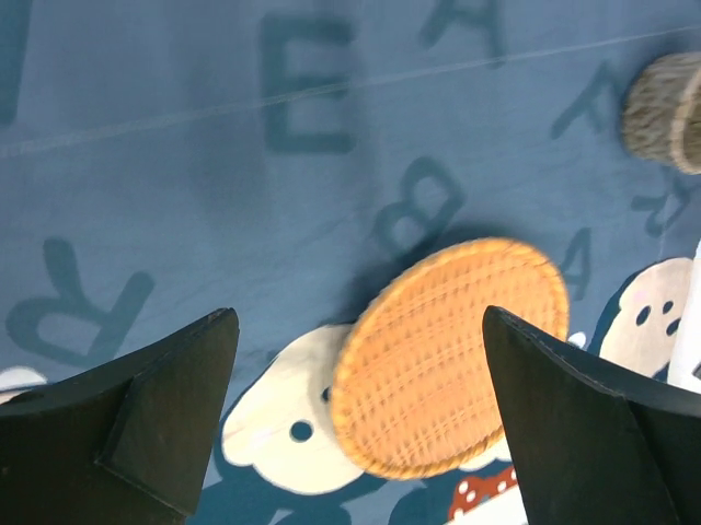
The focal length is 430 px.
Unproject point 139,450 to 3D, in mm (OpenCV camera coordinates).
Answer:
(-43, 37, 85)

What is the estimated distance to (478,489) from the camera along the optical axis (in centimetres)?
37.1

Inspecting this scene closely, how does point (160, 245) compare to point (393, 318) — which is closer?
point (160, 245)

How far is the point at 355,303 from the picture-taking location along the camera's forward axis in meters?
0.245

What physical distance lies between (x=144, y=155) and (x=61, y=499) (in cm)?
14.3

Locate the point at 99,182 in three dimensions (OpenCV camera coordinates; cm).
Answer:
(-10.5, -3.3, 17.4)

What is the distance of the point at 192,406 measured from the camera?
0.110 m

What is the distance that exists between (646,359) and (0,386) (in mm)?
485

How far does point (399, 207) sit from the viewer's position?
232 mm

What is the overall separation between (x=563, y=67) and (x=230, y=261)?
21.3 cm

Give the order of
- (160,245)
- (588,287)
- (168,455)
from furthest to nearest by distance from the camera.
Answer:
(588,287) > (160,245) > (168,455)

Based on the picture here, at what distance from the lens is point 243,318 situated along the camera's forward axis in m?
0.222

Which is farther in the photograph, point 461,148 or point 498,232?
point 498,232

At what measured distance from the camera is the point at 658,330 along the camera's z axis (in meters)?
0.391

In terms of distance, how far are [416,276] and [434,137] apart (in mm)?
74

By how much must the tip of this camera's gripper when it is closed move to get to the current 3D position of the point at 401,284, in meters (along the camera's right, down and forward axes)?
(0.023, -0.008, 0.079)

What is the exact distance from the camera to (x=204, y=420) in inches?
4.68

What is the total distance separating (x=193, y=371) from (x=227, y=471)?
0.178 meters

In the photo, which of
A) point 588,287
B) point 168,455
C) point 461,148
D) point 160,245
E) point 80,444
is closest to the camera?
point 80,444

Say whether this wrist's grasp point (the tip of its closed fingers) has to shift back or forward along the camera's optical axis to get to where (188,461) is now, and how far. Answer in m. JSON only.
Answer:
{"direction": "back", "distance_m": 0.041}

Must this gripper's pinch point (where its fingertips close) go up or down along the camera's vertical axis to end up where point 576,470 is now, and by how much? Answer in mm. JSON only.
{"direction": "down", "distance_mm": 23}

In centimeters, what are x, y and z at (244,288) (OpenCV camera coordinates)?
(-5.6, 1.3, 21.6)

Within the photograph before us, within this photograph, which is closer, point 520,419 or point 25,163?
point 520,419

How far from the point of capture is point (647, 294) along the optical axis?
36.0 centimetres

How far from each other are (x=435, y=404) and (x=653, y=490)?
24.2 cm

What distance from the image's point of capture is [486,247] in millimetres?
241

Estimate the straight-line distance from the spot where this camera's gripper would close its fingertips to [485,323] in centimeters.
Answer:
4.5
